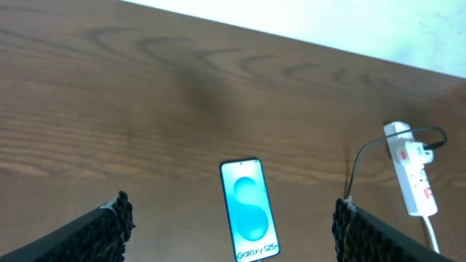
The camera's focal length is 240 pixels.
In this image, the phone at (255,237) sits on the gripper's right.
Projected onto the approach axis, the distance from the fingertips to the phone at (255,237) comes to 19.2 cm.
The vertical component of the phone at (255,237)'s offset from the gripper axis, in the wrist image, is 24.5 cm down.
